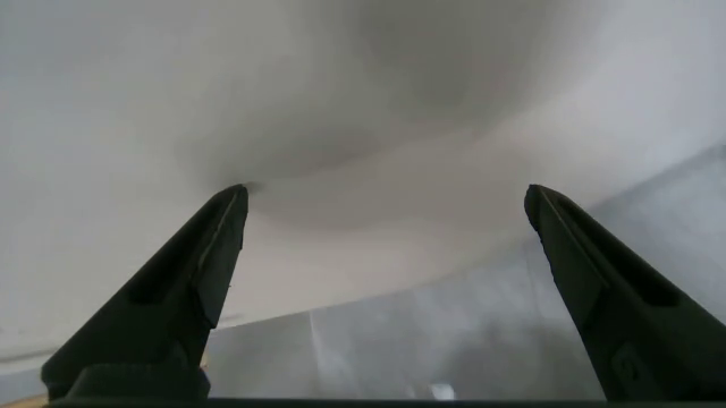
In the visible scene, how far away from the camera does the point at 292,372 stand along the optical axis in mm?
865

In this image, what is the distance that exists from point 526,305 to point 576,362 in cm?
11.0

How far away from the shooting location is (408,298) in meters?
0.80

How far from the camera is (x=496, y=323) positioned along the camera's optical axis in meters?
0.68

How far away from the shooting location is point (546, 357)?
617mm

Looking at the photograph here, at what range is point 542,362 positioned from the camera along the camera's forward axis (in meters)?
0.62

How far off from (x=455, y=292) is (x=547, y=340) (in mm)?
179

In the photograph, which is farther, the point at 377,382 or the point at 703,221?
the point at 377,382

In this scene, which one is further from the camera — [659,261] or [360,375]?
[360,375]

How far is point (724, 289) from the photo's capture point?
1.608ft

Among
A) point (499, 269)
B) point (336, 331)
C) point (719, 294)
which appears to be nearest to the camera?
point (719, 294)

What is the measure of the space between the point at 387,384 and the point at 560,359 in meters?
0.38

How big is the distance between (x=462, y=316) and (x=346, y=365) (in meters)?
0.35

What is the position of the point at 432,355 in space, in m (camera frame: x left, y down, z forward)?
(-0.145, 0.308, 0.756)

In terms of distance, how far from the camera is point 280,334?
0.86 metres

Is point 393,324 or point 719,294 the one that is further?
point 393,324

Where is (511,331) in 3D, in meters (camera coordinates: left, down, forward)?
(-0.267, 0.226, 0.659)

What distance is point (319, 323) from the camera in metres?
0.94

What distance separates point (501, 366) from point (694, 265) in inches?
13.11

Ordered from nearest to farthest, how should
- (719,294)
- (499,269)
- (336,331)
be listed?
(719,294), (499,269), (336,331)

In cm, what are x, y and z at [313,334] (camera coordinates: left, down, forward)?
(12.0, 32.6, 92.7)

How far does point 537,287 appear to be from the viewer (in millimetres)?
637

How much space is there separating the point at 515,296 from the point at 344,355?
1.505ft
